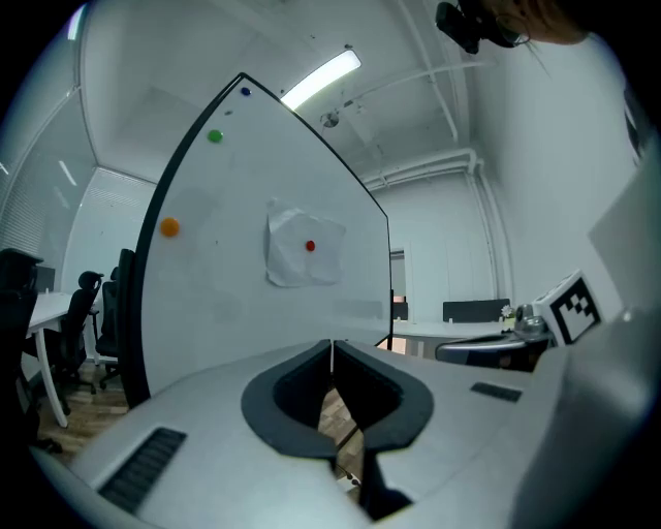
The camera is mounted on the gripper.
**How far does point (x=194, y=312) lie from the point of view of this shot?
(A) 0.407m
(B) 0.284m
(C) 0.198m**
(C)

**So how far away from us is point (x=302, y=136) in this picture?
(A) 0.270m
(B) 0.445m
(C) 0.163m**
(B)

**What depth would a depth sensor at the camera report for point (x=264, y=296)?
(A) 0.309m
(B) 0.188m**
(A)

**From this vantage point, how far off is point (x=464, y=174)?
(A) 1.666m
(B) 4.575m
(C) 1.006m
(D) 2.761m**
(A)

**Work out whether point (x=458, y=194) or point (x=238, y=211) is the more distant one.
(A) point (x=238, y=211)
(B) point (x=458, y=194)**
(B)

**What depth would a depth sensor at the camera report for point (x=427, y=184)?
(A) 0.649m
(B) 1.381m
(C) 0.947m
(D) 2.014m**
(D)

